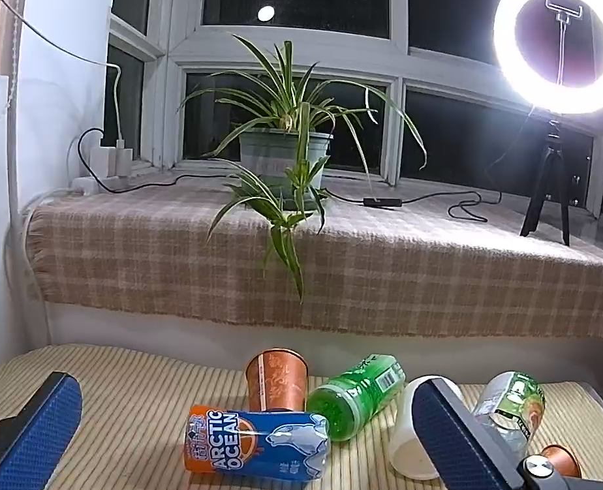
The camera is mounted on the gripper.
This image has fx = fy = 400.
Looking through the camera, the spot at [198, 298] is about 0.499 m away.
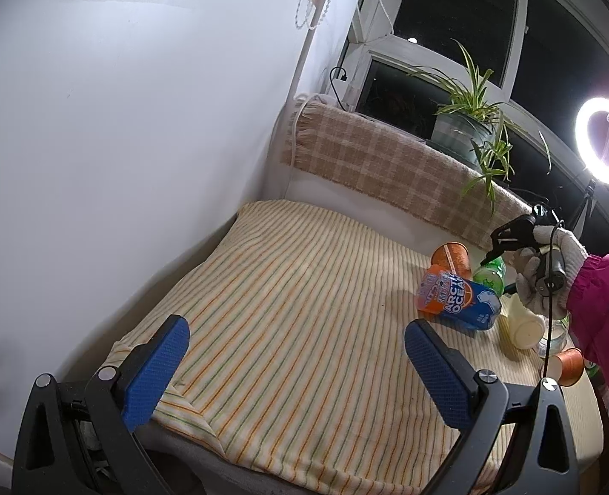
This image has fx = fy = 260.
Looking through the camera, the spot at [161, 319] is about 0.202 m away.
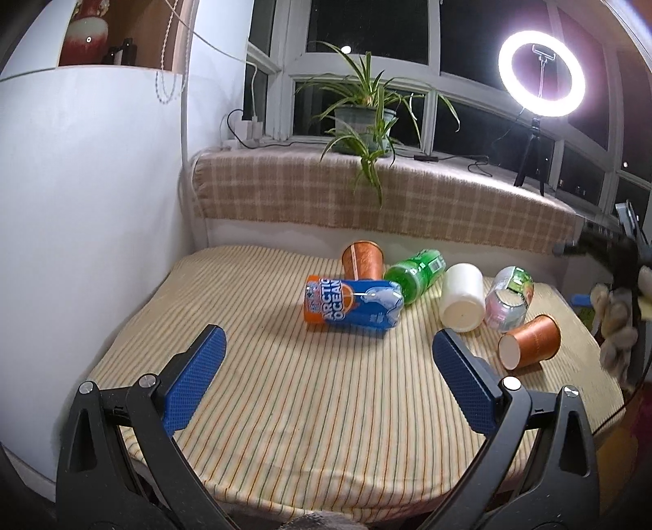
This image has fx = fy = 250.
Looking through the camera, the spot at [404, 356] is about 0.292 m away.
